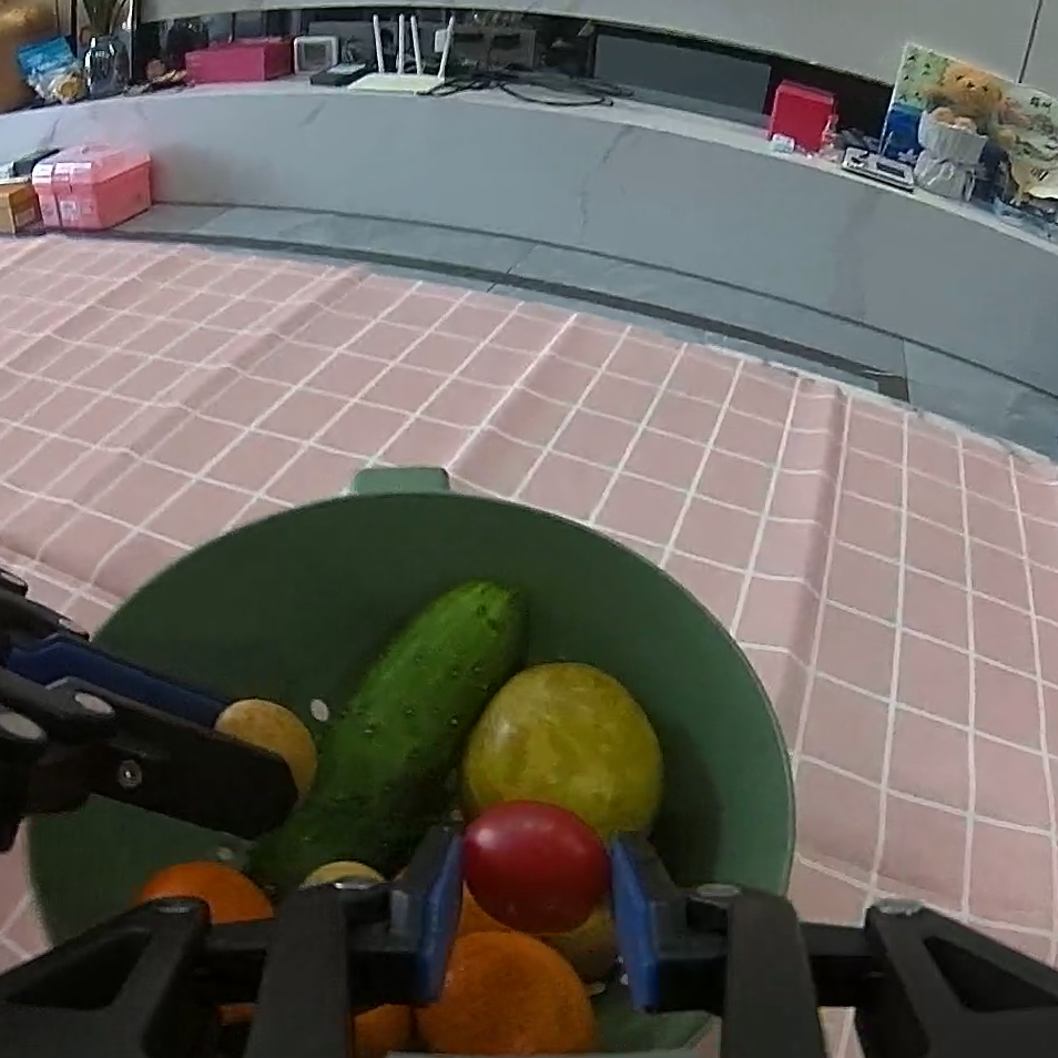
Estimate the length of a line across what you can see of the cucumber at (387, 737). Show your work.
Actual size ≈ 4.0 cm
Opposite edges: (338, 708), (456, 777)
Size in the image = √((456 − 338)² + (777 − 708)²) = 137 px
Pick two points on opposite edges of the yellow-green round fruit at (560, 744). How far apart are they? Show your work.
Actual size ≈ 5.5 cm
Opposite edges: (475, 726), (663, 767)
Size in the image = √((663 − 475)² + (767 − 726)²) = 192 px
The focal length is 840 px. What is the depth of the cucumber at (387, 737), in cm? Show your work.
Distance = focal length × actual size ÷ size in the image = 840 × 4.0 ÷ 137 = 24.5 cm
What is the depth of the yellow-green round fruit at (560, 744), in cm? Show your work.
Distance = focal length × actual size ÷ size in the image = 840 × 5.5 ÷ 192 = 24.1 cm
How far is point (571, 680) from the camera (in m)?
0.242
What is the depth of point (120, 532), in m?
0.355
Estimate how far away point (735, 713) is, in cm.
22.7
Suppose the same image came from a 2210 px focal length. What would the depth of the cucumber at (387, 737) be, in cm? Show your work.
Distance = focal length × actual size ÷ size in the image = 2210 × 4.0 ÷ 137 = 64.5 cm
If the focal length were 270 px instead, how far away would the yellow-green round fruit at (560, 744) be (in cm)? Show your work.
Distance = focal length × actual size ÷ size in the image = 270 × 5.5 ÷ 192 = 7.7 cm
